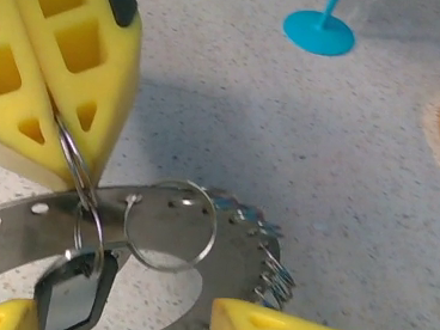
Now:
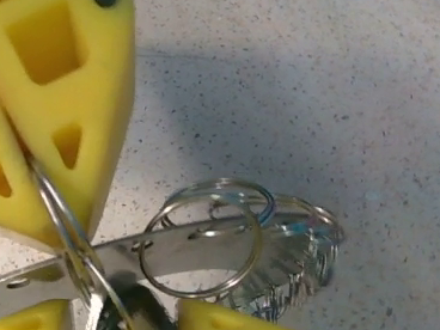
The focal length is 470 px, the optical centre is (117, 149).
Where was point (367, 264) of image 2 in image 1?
[310, 282]
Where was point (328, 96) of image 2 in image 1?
[289, 137]
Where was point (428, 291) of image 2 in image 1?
[357, 309]
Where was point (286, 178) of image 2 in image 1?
[248, 203]
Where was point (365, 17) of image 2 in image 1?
[326, 74]
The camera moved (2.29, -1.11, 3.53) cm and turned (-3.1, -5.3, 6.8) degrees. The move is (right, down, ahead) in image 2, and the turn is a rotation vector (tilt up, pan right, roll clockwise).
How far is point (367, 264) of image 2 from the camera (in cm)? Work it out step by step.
Match in image 1: (310, 282)
Lens distortion: small
Without the rotation = (310, 282) rotated by (3.1, 5.3, -6.8) degrees = (374, 233)
Shift in y = 233 - 264 = -31 px
Pixels from centre = 233 - 149 = 84 px
Depth = (focal length × move down - pixels from centre × move ahead) / shift = (470 × (-1.11) - 84 × 3.53) / (-31) = (-521.7 - 296.52) / (-31) = -818.22 / (-31) = 26.4 cm
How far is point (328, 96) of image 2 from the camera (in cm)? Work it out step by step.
Match in image 1: (289, 137)
Lens distortion: small
Without the rotation = (289, 137) rotated by (3.1, 5.3, -6.8) degrees = (337, 87)
Shift in x = 337 - 328 = 9 px, too small to triangulate
Estimated depth ≈ 34.2 cm
